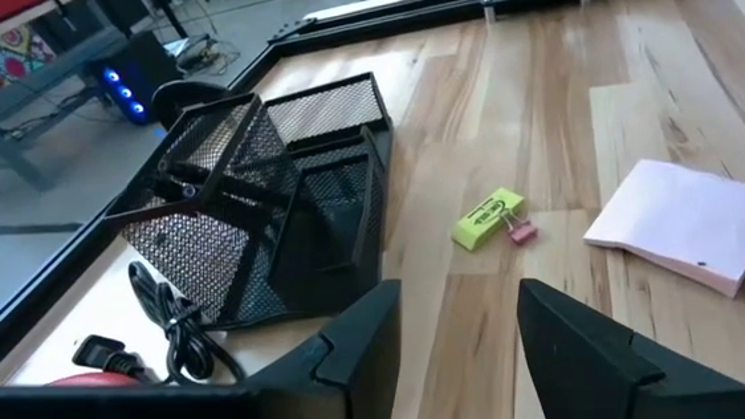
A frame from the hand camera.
If this photo were printed and then turned round through a full circle, which side would the small pink clip at (522, 230) be on, left or right?
Answer: right
If you were aiming the camera, would you swing it right or left to put the small pink clip at (522, 230) dead centre?
Answer: right
